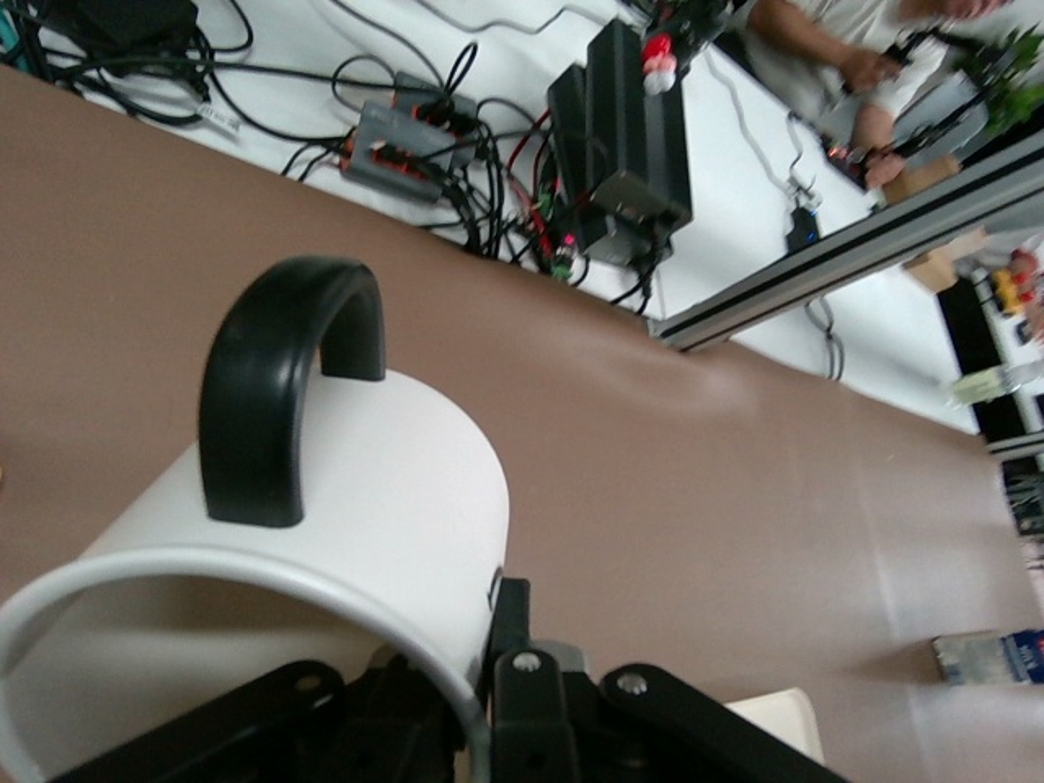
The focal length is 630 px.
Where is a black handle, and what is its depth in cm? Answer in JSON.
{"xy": [310, 302], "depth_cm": 11.0}
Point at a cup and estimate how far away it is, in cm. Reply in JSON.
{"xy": [331, 529], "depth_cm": 11.1}
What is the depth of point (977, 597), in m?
1.18
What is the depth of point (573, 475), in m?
0.62
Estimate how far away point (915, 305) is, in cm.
154.1
